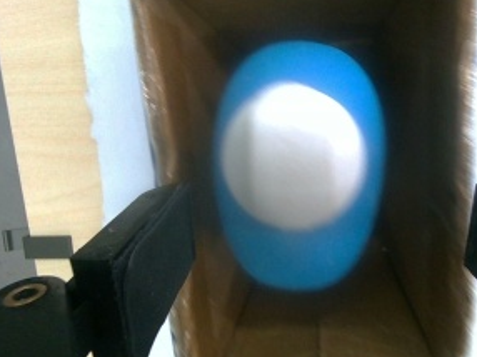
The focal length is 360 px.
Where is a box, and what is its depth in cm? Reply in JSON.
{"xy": [381, 326], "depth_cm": 15.4}
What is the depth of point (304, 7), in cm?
16.6
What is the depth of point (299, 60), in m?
0.112
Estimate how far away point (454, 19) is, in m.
0.107
